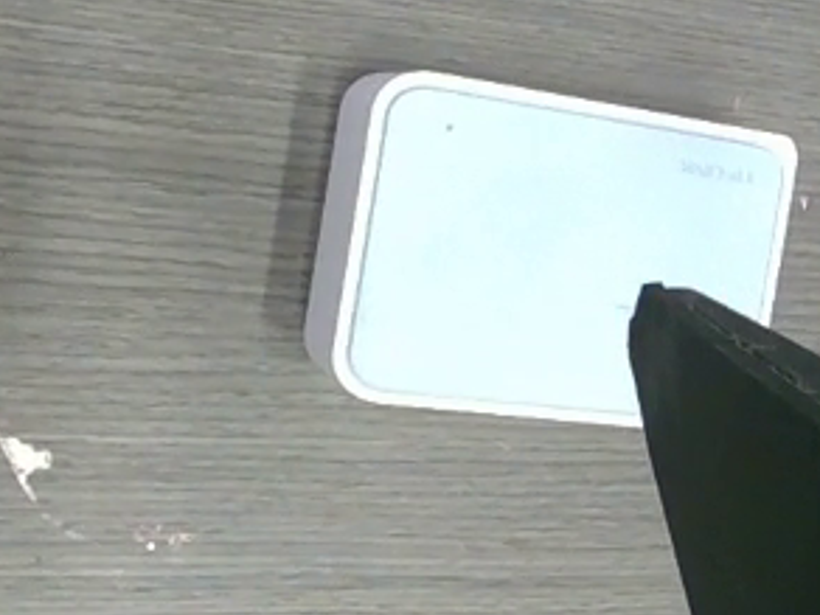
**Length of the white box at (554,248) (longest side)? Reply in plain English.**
At full length, the white box at (554,248) measures close to 10.5 centimetres.

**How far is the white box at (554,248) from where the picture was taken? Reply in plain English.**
The white box at (554,248) sits 25.8 centimetres from the camera.

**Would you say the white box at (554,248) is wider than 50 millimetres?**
Yes

